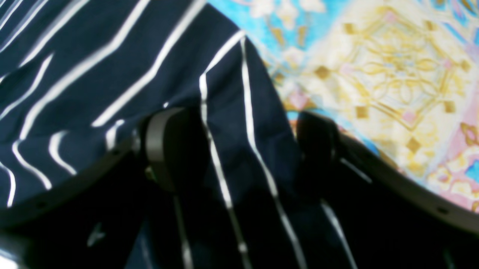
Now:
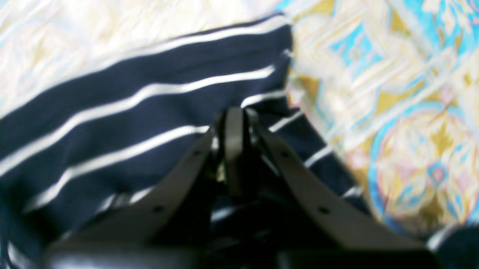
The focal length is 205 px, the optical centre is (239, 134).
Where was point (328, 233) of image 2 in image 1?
on the gripper
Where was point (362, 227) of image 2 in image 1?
on the gripper
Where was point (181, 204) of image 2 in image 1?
on the gripper
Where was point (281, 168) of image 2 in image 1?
on the gripper
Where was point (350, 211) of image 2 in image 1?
on the gripper
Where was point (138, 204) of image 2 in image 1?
on the gripper
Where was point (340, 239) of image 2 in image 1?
on the gripper
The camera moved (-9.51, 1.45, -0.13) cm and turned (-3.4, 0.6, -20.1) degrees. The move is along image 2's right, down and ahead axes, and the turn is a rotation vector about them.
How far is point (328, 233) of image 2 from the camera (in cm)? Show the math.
In image 1: it moves with the camera, so can't triangulate
Depth by eye: about 4.8 cm
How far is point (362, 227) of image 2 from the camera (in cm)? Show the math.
In image 1: it moves with the camera, so can't triangulate
Depth by eye: about 5.1 cm
